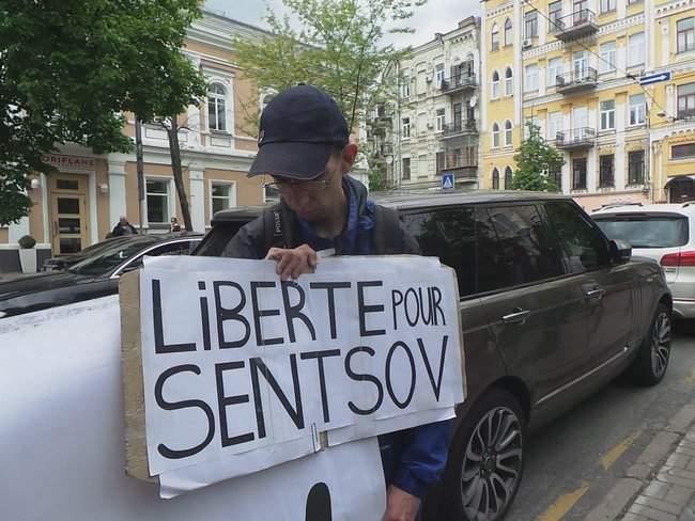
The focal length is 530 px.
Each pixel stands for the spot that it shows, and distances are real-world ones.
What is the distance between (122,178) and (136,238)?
1351 cm

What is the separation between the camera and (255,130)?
20.9m

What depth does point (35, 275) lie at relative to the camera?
22.0ft

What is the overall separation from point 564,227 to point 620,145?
120 feet

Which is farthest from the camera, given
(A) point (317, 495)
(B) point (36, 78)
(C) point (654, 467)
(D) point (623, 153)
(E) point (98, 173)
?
(D) point (623, 153)

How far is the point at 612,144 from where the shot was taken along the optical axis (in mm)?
35906

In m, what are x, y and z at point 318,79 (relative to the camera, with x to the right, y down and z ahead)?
(-0.95, -5.86, 17.25)

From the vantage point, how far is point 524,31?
134 feet

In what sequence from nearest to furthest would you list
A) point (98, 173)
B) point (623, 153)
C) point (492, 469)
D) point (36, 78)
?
point (492, 469), point (36, 78), point (98, 173), point (623, 153)

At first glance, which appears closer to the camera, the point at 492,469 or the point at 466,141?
the point at 492,469

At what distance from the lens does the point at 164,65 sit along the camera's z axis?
10.1m

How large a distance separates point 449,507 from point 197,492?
1.73 m

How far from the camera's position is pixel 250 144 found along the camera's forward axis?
77.6 ft

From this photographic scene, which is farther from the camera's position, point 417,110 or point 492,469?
point 417,110

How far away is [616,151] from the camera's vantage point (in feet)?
117

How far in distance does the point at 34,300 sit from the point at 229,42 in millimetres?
19413

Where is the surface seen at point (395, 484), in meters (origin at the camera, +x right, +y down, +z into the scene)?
(0.13, 0.63, 1.49)

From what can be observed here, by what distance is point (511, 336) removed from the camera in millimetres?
2785

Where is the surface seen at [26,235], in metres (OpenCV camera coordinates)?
(-10.06, -0.79, 16.70)

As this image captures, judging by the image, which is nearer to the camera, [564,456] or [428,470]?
[428,470]

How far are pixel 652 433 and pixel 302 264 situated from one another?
3.76m

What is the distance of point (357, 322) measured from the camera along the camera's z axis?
1.46m

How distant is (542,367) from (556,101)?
40862 mm
